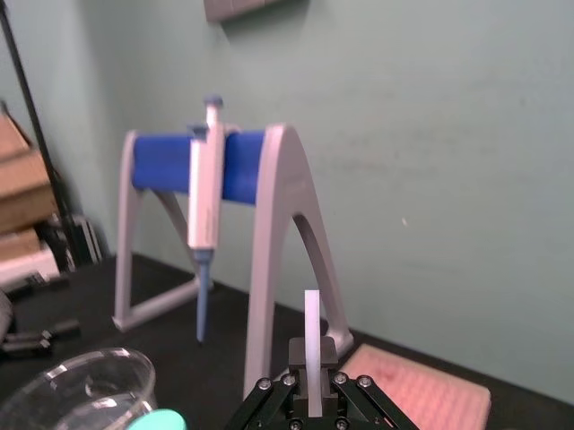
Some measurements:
Query: Give the depth of point 158,32 relative to the camera. [cm] No need to be exact.
Result: 93 cm
Query: Can you tell how far point 65,18 is from the camera (cm)? No need to be exact.
Result: 120 cm
Query: Distance of point 145,46 from the lens (cm)? No need to be exact.
Result: 98 cm
Query: How far into the scene is point 510,69, counting from the camera (cm)? No need to be exact.
Result: 50 cm
Query: Taking depth into account, what's the distance between point 455,390 and point 158,32 (cm)? No need to be exact.
Result: 103 cm
